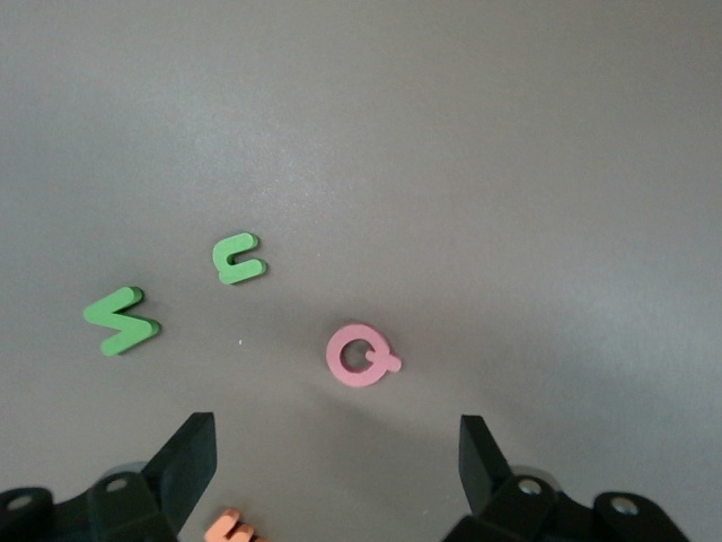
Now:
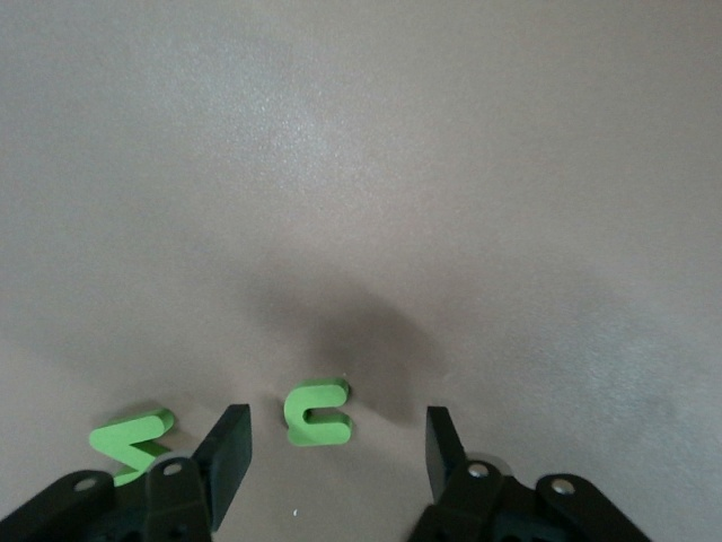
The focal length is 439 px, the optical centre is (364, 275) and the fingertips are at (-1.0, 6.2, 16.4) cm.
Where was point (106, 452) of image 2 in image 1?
[97, 322]
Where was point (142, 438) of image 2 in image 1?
[120, 306]
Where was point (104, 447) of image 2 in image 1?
[95, 319]
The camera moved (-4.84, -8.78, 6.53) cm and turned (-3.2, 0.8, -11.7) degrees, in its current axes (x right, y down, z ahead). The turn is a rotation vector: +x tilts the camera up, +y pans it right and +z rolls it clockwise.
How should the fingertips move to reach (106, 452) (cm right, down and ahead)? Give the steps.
Same point in image 1: (97, 322)
Lens distortion: small
Without the rotation = (97, 322) rotated by (3.2, -0.8, 11.7) degrees = (87, 242)
Disparity in y = 242 − 452 = -210 px
Pixels from centre = 242 − 275 = -33 px
Depth = (focal length × move down − pixels from centre × move ahead) ÷ disparity = (439 × (-8.78) − (-33) × 6.53) ÷ (-210) = (-3854.42 − (-215.49)) ÷ (-210) = -3638.93 ÷ (-210) = 17.3 cm
Right of the camera = (x − centre x) × depth ÷ focal length = (106 − 364) × 17.3 ÷ 439 = -10.2 cm
Down from the camera = (y − centre y) × depth ÷ focal length = (452 − 275) × 17.3 ÷ 439 = 7.0 cm
From the fingertips = (right, down, depth) − fingertips = (-10.2, 7.0, 17.3) − (-1.0, 6.2, 16.4) = (-9.2, 0.8, 0.9) cm
If I closed now, would that point be between the fingertips? no
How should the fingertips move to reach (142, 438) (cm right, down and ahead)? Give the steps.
Same point in image 1: (120, 306)
Lens distortion: small
Without the rotation = (120, 306) rotated by (3.2, -0.8, 11.7) degrees = (113, 231)
Disparity in y = 231 − 438 = -207 px
Pixels from centre = 231 − 275 = -44 px
Depth = (focal length × move down − pixels from centre × move ahead) ÷ disparity = (439 × (-8.78) − (-44) × 6.53) ÷ (-207) = (-3854.42 − (-287.32)) ÷ (-207) = -3567.1 ÷ (-207) = 17.2 cm
Right of the camera ≈ -8.8 cm
Down from the camera ≈ 6.5 cm
From the fingertips = (right, down, depth) − fingertips = (-8.8, 6.5, 17.2) − (-1.0, 6.2, 16.4) = (-7.8, 0.3, 0.8) cm
If I closed now, would that point be between the fingertips? no
